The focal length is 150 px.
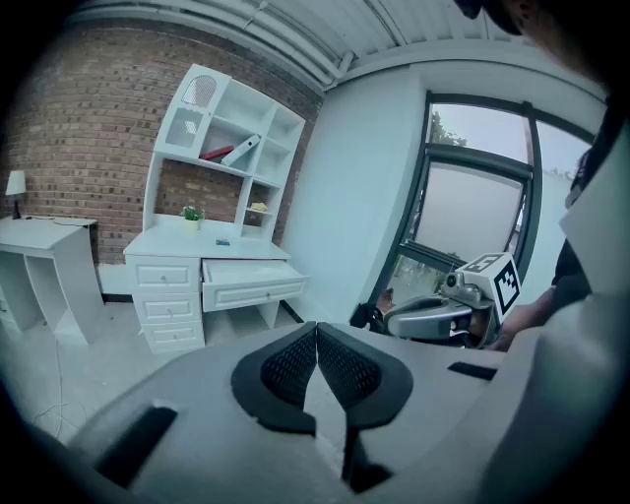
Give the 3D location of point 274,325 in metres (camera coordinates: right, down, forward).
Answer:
(-0.378, 0.717, 1.284)

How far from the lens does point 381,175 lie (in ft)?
3.061

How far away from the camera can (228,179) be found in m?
1.172

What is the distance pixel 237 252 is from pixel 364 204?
92.9cm

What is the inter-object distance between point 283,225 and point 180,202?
110.0 cm

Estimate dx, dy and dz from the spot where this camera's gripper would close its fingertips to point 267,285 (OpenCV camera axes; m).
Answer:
(-0.249, 0.135, 0.620)

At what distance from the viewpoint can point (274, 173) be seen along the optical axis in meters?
1.326

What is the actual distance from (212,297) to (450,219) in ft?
5.528

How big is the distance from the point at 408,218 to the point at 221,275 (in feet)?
4.479

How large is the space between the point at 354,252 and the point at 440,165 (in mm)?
1068

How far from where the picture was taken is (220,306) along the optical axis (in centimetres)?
58.9

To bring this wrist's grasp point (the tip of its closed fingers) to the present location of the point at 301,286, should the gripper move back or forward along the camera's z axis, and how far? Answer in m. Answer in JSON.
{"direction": "forward", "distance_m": 0.802}

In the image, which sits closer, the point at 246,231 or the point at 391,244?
the point at 391,244

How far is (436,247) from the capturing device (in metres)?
1.054

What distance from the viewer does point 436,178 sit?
102.1 cm

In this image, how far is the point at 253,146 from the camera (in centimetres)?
101.7

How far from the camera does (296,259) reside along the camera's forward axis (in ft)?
5.124

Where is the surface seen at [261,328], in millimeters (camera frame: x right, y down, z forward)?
(-504, 754, 1275)

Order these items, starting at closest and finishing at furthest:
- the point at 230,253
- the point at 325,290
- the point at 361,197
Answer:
the point at 230,253 → the point at 361,197 → the point at 325,290

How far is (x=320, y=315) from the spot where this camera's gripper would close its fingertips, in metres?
1.299

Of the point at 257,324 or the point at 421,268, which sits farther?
the point at 257,324

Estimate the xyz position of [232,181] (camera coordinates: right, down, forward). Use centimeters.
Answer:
(-74.9, -62.2, 120.2)

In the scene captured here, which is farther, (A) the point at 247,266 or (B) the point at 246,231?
(B) the point at 246,231

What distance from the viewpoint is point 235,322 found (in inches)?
48.12

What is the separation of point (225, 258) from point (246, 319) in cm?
81.3

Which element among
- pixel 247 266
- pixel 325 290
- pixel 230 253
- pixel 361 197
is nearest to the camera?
pixel 230 253

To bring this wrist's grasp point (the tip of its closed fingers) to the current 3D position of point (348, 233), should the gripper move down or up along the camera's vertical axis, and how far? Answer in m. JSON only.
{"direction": "up", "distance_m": 0.171}
